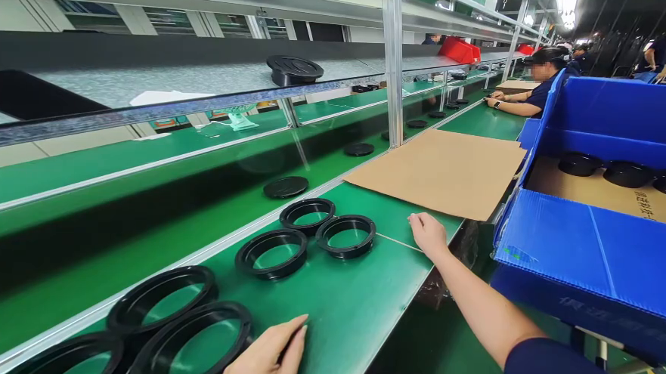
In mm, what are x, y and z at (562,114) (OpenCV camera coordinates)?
(654, -276, 515)

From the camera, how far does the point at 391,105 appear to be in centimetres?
82.0

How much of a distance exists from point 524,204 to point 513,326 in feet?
0.769

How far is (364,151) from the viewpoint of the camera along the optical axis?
3.173ft

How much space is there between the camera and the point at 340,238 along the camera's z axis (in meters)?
0.607

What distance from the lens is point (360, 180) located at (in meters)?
1.312

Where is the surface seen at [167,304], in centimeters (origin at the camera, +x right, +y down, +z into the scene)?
(-26.2, 26.0, 56.7)

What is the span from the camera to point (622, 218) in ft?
0.844

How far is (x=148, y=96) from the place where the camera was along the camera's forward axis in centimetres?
48.6

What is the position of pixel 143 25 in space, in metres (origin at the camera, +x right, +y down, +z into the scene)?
(-1.408, -1.681, 2.250)

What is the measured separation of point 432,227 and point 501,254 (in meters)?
0.237

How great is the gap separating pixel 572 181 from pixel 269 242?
819mm

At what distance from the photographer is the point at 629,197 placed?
435 mm

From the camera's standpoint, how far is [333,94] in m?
3.812

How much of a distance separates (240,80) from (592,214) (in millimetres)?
765

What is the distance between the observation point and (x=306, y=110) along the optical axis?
3241mm
